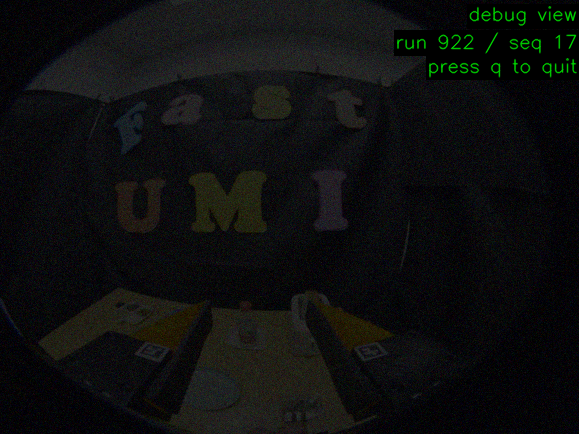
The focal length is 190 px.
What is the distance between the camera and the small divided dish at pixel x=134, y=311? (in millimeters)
~513 millimeters
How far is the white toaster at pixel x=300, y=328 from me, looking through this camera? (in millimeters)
~433 millimeters
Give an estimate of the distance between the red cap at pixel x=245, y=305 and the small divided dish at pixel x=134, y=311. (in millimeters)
~559 millimeters
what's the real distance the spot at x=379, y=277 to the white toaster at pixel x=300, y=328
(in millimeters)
~592 millimeters
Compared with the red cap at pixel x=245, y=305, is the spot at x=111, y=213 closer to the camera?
no
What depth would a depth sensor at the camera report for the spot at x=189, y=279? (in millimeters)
~800 millimeters
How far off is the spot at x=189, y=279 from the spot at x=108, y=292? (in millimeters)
~673 millimeters
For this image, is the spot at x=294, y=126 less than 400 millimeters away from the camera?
no
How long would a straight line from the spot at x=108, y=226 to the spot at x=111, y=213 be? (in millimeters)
~93 millimeters
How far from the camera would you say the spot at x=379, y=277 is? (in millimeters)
~852 millimeters
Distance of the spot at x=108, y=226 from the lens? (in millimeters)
~715 millimeters
